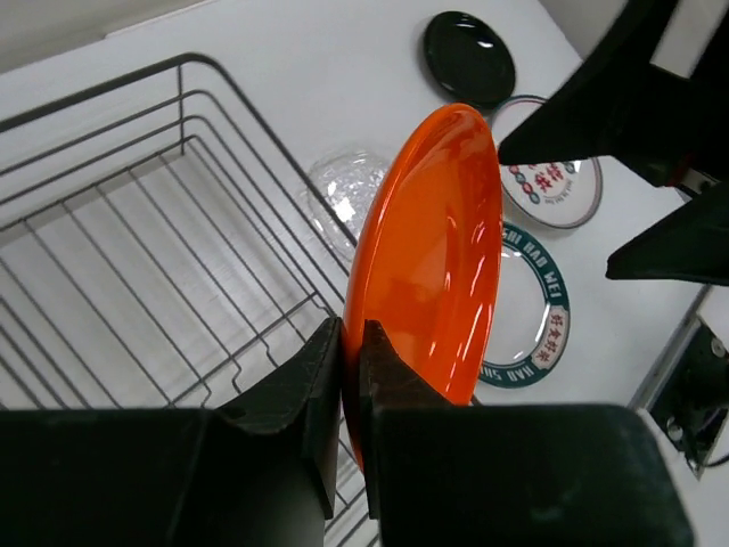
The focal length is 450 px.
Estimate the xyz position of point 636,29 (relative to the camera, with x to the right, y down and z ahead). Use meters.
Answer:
(0.125, -0.117, 0.206)

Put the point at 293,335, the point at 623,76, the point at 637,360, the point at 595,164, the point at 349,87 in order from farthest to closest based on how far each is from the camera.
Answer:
1. the point at 595,164
2. the point at 637,360
3. the point at 349,87
4. the point at 293,335
5. the point at 623,76

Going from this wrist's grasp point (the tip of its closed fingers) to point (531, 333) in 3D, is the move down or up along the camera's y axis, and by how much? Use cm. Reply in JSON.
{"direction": "down", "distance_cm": 4.9}

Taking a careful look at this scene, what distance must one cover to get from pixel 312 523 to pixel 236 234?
394 mm

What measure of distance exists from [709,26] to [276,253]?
2.260ft

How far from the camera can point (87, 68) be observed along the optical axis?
42.2cm

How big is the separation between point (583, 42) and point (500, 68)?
0.23 meters

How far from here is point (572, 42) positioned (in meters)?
0.76

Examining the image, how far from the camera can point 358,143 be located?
0.52 m

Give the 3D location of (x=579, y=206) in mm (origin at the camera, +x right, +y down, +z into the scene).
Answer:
(296, -102, 622)

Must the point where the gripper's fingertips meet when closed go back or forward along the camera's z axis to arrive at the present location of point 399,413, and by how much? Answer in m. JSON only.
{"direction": "back", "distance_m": 0.109}

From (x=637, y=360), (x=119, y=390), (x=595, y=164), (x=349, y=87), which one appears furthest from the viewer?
(x=595, y=164)

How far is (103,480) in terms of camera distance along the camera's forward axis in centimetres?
3.1

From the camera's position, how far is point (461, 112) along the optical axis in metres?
0.16

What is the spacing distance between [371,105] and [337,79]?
0.05 m

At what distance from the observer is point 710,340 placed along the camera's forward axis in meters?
0.66

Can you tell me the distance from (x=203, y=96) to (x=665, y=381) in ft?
2.22

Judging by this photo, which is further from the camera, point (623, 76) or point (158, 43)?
point (158, 43)

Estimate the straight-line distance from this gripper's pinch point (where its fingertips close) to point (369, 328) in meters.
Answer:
0.02

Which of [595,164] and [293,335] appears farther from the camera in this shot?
[595,164]

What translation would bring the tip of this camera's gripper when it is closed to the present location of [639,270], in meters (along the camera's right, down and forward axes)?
(0.109, -0.020, 0.019)

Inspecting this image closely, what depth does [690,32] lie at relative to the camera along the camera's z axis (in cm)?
64.5

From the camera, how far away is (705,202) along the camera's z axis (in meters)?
0.16

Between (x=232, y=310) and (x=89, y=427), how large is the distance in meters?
0.40

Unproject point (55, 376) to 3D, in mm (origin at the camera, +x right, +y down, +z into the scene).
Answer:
(-251, 78, 354)

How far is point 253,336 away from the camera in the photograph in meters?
0.42

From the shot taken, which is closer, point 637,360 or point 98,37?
point 98,37
